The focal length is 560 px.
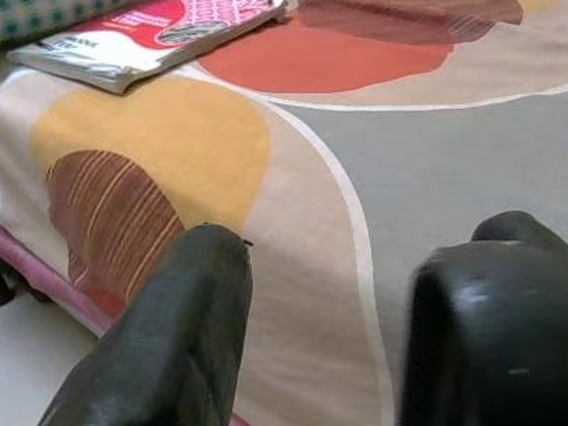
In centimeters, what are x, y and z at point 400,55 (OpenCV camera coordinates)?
(12.2, -16.4, 57.5)

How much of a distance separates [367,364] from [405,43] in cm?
38.2

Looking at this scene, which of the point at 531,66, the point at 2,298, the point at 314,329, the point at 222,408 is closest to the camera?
the point at 222,408

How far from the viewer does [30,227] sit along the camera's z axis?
680mm

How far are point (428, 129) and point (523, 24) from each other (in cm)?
26.8

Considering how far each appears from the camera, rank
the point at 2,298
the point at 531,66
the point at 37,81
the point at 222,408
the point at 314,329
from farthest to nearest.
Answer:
1. the point at 2,298
2. the point at 37,81
3. the point at 531,66
4. the point at 314,329
5. the point at 222,408

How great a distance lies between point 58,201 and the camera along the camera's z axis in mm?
574

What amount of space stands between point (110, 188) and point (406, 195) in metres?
0.27

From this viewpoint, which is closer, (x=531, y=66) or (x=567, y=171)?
(x=567, y=171)

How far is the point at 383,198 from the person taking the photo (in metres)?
0.38

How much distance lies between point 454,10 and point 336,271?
1.489ft

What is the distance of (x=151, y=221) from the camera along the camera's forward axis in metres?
0.48

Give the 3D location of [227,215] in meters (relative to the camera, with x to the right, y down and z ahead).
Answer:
(-0.040, 0.001, 0.415)

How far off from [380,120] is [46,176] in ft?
1.10

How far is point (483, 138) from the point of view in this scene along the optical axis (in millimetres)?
430

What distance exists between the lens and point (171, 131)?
1.627ft

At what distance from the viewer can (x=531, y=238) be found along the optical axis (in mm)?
85

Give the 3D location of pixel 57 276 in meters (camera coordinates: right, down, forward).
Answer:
(-0.267, 0.076, 0.688)

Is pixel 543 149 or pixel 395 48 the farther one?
pixel 395 48

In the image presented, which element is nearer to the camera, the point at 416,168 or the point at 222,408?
the point at 222,408

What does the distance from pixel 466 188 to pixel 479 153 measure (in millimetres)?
49

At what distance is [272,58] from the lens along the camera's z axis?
598mm

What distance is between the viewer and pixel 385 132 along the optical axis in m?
0.45
